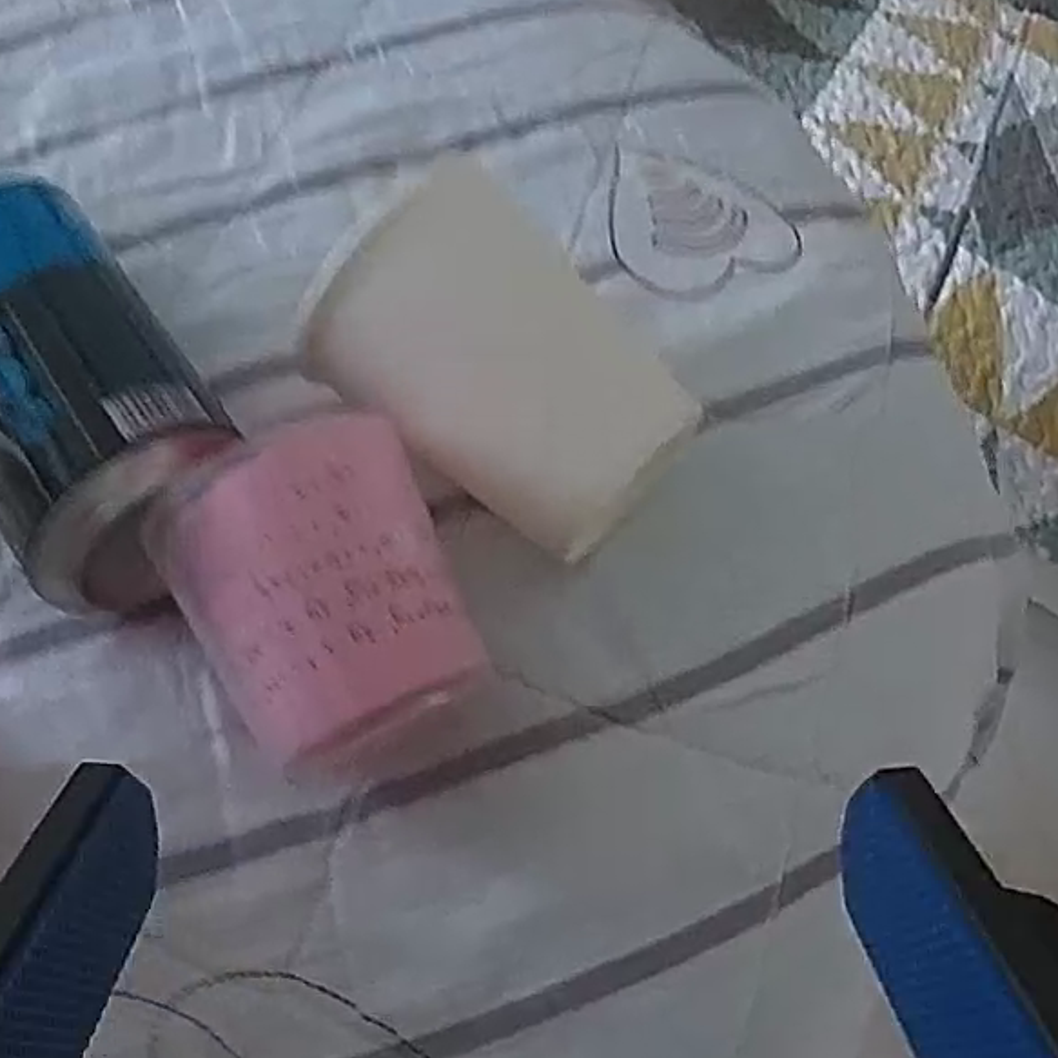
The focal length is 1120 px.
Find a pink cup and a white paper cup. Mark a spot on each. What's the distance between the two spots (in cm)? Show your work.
Pink cup: pixel (307, 568), depth ≈ 23.7 cm
White paper cup: pixel (447, 314), depth ≈ 26.4 cm
Gap across the image ≈ 6.5 cm
Depth gap = 26.4 − 23.7 = 2.7 cm
Distance = √(gap across the image² + depth gap²) = √(6.5² + 2.7²) = 7.0 cm
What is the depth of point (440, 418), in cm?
26.7
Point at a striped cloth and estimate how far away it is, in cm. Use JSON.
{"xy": [478, 1051], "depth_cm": 23.6}
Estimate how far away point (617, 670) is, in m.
0.283
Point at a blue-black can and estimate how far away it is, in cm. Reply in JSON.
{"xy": [75, 405], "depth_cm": 24.6}
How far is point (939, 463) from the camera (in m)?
0.322
